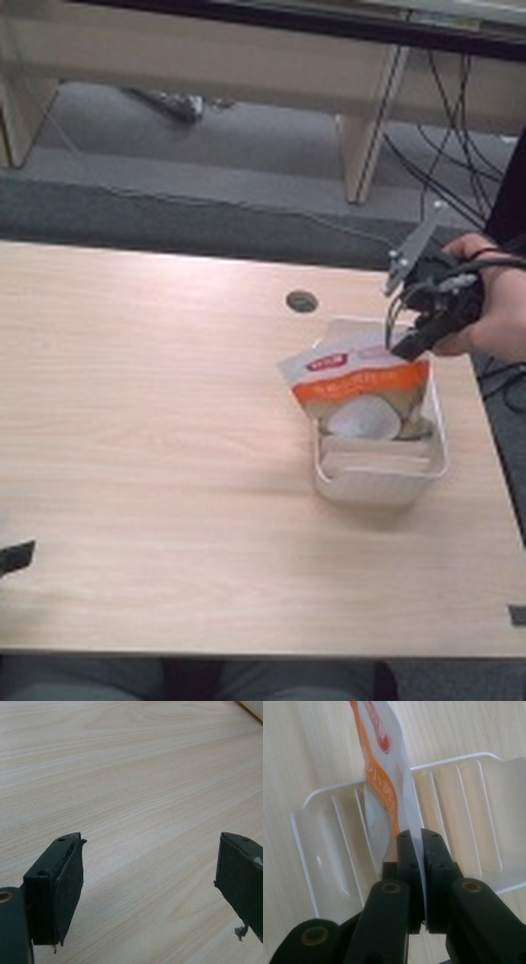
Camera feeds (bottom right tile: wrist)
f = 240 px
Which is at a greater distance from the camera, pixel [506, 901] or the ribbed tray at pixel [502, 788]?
pixel [506, 901]
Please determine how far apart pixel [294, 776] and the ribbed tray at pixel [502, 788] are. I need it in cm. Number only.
24.2
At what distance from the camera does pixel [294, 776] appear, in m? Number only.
0.284
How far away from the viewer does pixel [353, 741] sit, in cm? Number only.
29.0
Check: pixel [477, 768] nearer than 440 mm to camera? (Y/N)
Y
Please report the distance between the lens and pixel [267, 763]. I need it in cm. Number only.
28.0
